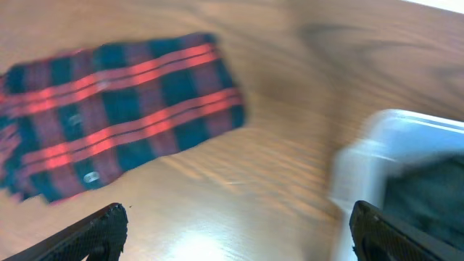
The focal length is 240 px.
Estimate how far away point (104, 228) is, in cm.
8.3
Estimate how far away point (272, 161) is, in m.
0.324
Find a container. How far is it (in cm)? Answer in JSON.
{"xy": [407, 136], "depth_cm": 30.3}
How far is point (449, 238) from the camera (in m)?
0.280
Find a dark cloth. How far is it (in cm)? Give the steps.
Location: (113, 105)
Endpoints: (98, 47), (128, 169)
Size in the image = sqrt((128 - 98)^2 + (169 - 47)^2) = 126 px
True size: about 18.1 cm
Distance = focal length * true size / size in the image = 240 * 18.1 / 126 = 34.5 cm
